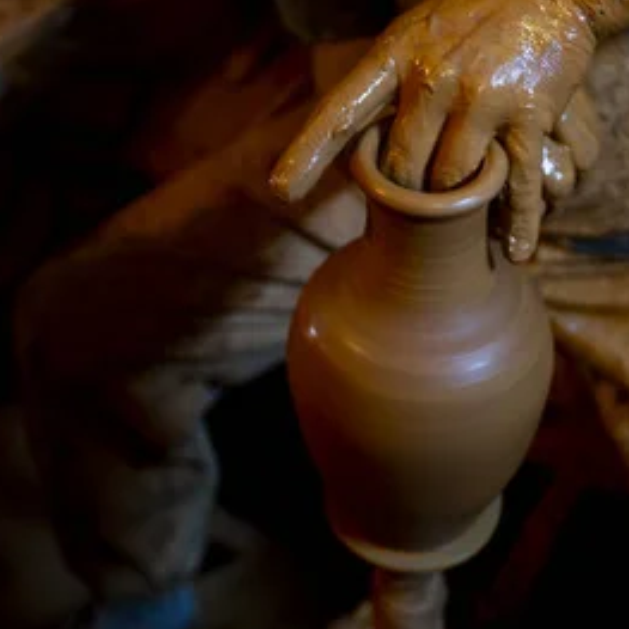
I'd like to know the width of the clay vase at pixel [417, 371]. Measure in cm. Round it. Number only.

13

How big is the clay vase at pixel [417, 371] along its longest side (cm)? Round it. Number only.

22

